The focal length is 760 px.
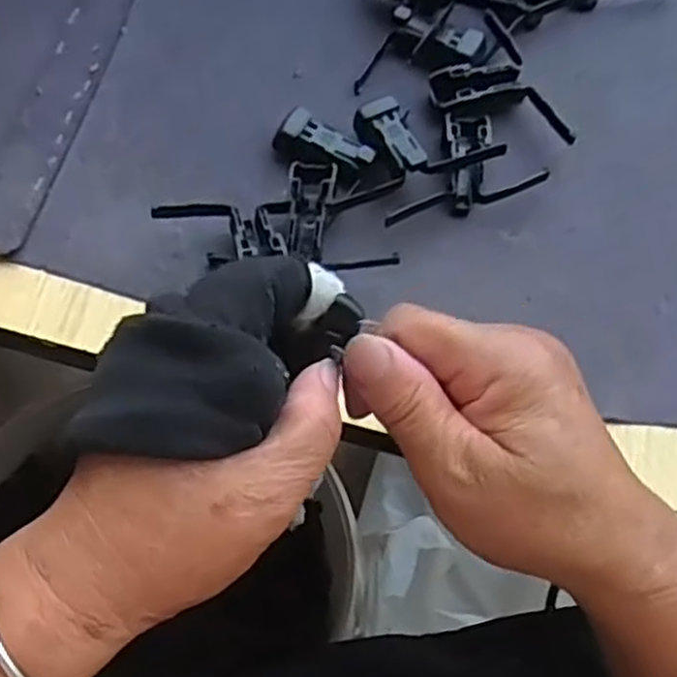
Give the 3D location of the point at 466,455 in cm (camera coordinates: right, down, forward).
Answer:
(3.9, 3.7, 23.8)

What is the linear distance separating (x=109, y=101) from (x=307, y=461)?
0.246 meters

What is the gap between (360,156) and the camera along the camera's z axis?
0.375m

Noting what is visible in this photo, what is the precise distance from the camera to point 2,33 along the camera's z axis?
39.8cm

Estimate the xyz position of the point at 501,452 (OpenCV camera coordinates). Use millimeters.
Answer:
(48, 36, 235)

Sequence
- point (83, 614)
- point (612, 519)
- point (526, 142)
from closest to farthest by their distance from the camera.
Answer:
point (83, 614) < point (612, 519) < point (526, 142)

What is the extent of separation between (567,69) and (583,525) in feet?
0.920

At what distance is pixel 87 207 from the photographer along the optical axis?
0.359m

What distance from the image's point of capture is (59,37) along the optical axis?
0.402 meters

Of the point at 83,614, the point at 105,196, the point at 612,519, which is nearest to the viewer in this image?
the point at 83,614

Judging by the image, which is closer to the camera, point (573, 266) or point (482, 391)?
point (482, 391)

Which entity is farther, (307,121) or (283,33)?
(283,33)

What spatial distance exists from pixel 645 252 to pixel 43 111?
0.297 m

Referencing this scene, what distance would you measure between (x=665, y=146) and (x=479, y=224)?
0.351 ft

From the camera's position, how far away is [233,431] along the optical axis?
21.2 cm

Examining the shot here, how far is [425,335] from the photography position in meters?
0.251

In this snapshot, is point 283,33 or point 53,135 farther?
point 283,33

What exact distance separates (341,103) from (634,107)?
5.87 inches

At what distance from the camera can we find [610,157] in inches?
16.15

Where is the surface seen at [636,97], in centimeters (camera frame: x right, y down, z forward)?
(14.8, -11.8, 43.2)

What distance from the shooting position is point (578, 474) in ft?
0.772

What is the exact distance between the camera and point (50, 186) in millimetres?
360

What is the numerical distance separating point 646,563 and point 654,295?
0.542ft
